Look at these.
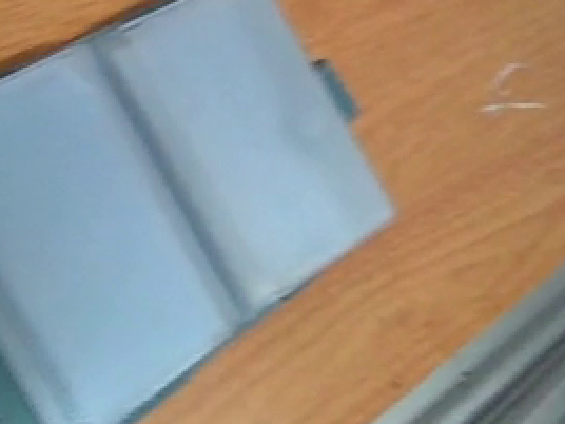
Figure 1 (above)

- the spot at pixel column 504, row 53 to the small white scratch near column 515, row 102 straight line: 23 mm
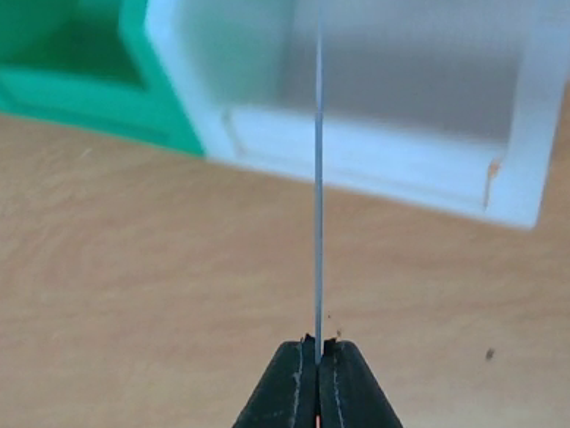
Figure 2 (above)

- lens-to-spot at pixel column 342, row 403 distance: 73 mm
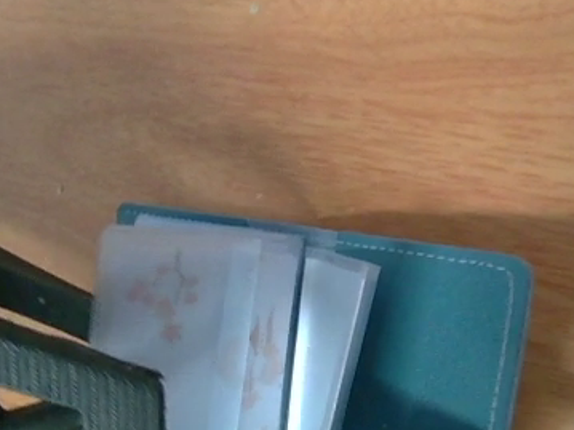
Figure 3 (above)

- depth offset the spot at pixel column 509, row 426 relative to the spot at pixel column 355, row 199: -53 mm
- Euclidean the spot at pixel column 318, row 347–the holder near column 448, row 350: 34 mm
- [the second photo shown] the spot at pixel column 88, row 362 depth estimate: 303 mm
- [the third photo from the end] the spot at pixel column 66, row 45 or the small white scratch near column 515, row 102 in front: the spot at pixel column 66, row 45
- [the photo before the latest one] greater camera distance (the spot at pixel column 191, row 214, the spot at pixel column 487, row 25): the spot at pixel column 191, row 214
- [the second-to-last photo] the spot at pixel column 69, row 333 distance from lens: 307 mm
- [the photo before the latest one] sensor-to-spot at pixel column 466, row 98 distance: 206 mm
